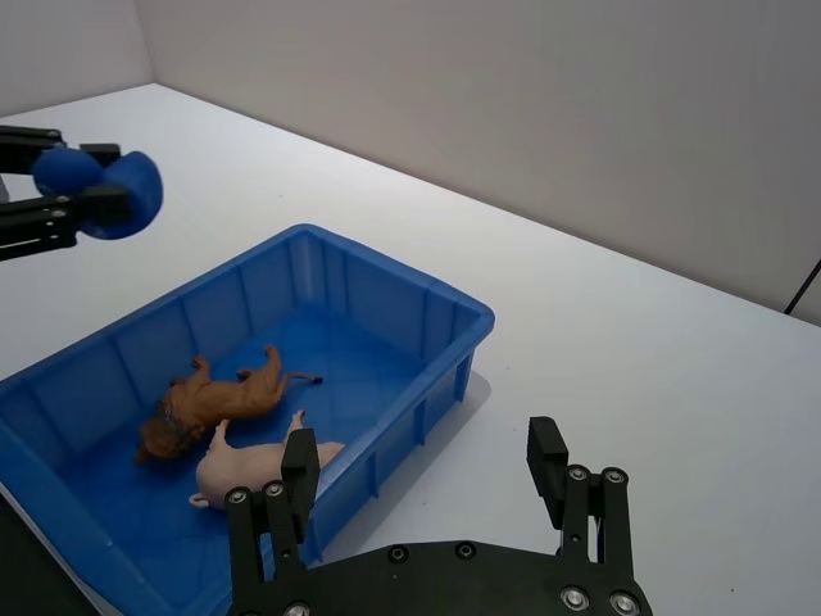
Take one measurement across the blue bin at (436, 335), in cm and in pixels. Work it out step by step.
Real size ≈ 25.4 cm
Opposite edges: (43, 534), (481, 303)
Size in pixels = sqrt((481 - 43)^2 + (534 - 303)^2) = 495 px
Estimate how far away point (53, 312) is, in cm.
41.5
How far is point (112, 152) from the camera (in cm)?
27.3
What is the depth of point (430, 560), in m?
0.110
